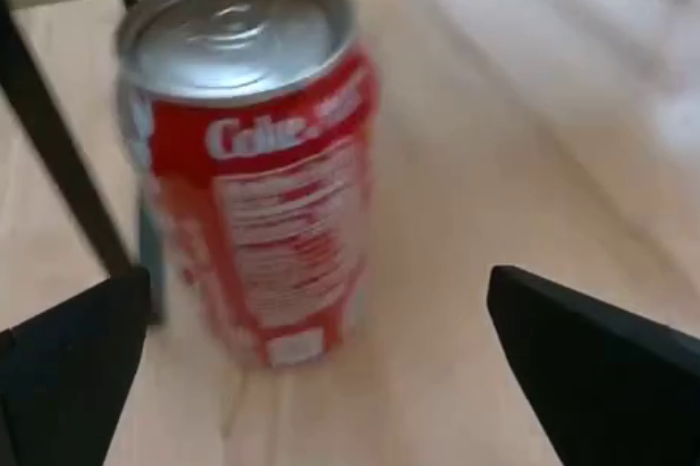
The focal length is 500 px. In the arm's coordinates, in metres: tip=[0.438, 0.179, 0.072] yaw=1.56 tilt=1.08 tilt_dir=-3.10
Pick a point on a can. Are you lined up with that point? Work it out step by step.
Can: at (248, 84)
Spot straight below the gripper: (333, 412)
Offset right in the image: about -0.012 m
Offset up in the image: about 0.025 m
Image right, in the arm's axes = (cos(yaw), sin(yaw)) = (cos(1.56), sin(1.56)) = (0.011, 1.000)
Image up, in the arm's axes = (-sin(yaw), cos(yaw)) = (-1.000, 0.011)
Move = offset right * image right + offset up * image up = -0.012 * (0.011, 1.000) + 0.025 * (-1.000, 0.011) = (-0.025, -0.012) m
Target = tip + move = (0.438, 0.179) + (-0.025, -0.012) = (0.413, 0.167) m
Length of the move = sqrt((-0.025)^2 + (-0.012)^2) = 0.028 m
Lined up (within 0.02 m)? 0.028 >= 0.02, so no
